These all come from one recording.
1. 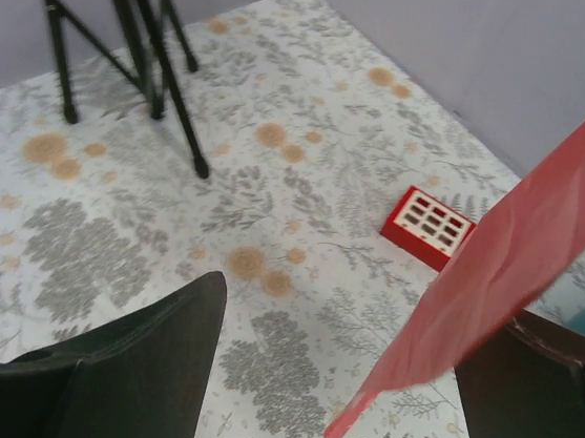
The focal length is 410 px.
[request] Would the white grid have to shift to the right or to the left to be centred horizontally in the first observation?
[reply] left
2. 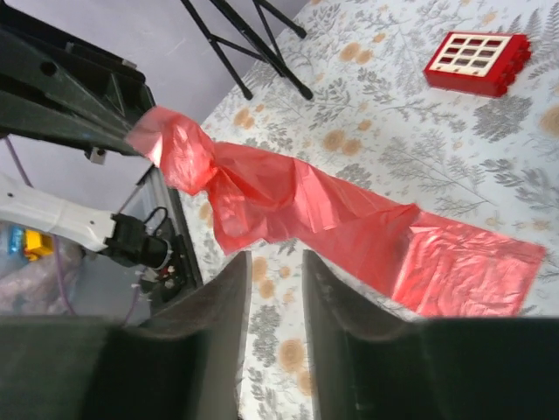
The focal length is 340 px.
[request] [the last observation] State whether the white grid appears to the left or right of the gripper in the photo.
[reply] right
